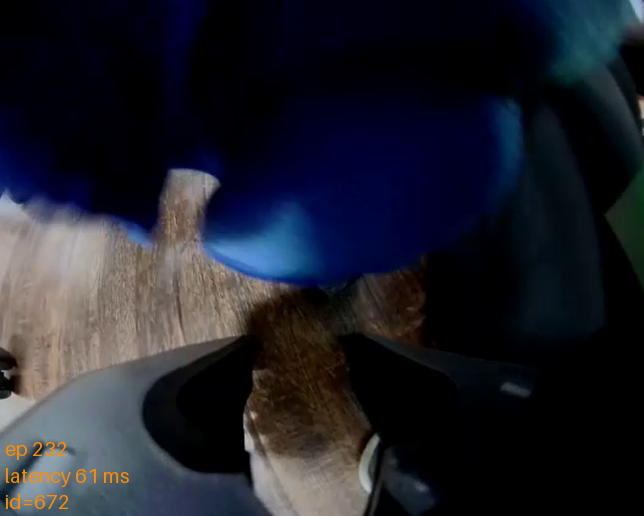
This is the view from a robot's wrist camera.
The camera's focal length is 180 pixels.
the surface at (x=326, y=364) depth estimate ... 10 cm
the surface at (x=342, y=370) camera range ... 10 cm
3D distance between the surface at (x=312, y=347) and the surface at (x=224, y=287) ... 7 cm
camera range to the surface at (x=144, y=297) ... 10 cm
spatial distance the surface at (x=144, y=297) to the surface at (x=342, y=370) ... 15 cm
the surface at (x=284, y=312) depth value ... 11 cm
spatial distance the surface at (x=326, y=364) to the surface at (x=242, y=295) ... 7 cm
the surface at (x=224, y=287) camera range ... 11 cm
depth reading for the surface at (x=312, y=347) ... 11 cm
